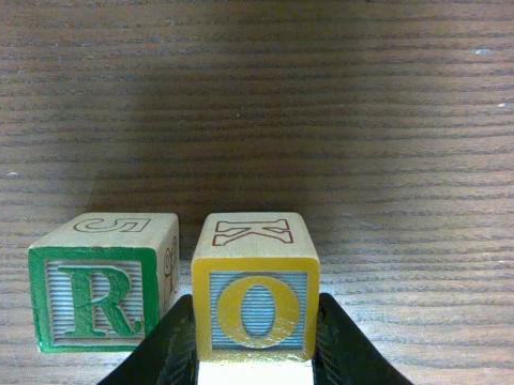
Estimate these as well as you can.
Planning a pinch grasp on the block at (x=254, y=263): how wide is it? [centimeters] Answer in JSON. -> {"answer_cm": 2.8}
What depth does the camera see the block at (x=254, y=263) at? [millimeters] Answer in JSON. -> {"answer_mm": 78}
